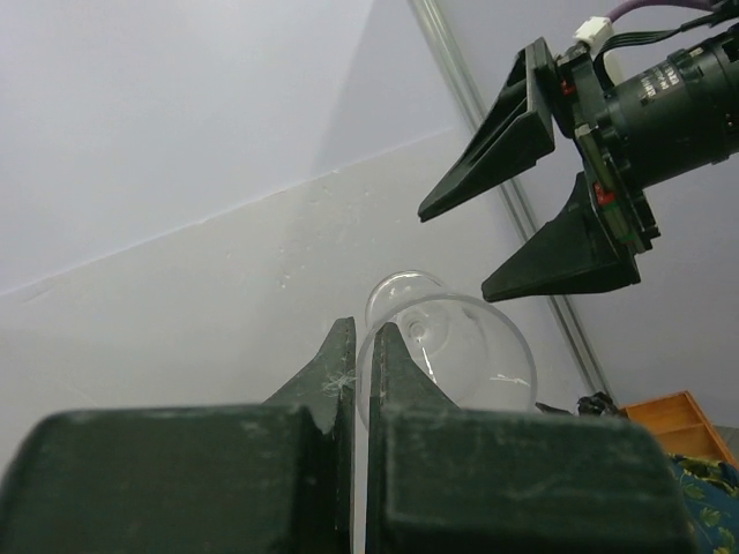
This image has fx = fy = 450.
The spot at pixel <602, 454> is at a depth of 0.03 meters.
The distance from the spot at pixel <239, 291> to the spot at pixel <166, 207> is 0.14 meters.
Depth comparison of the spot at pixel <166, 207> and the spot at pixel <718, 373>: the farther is the spot at pixel <718, 373>.
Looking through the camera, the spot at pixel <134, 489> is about 0.03 meters away.
